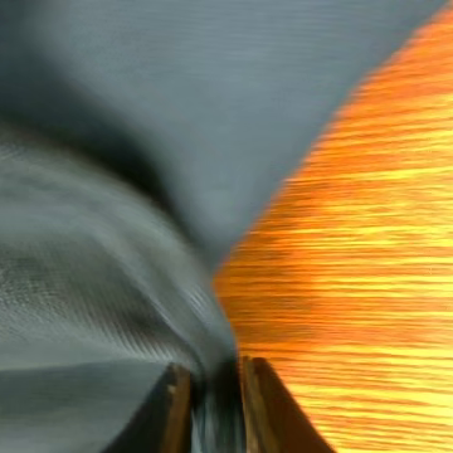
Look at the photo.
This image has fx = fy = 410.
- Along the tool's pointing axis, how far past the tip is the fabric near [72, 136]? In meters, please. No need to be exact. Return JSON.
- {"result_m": 0.05}
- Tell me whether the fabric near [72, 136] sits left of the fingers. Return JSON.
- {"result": true}
